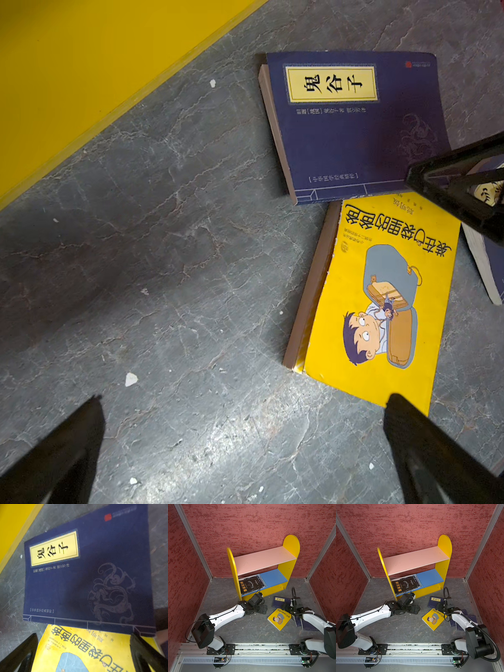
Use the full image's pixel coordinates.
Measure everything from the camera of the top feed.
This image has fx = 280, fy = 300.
Along the gripper's forward direction, how far do the fingertips have left to the yellow book at (381, 305)?
[a] 10.3 inches
[b] 5.5 inches
b

How far should you strafe to line up with the yellow book at (381, 305)?
[a] 4.8 inches to the left
[b] 4.8 inches to the right
b

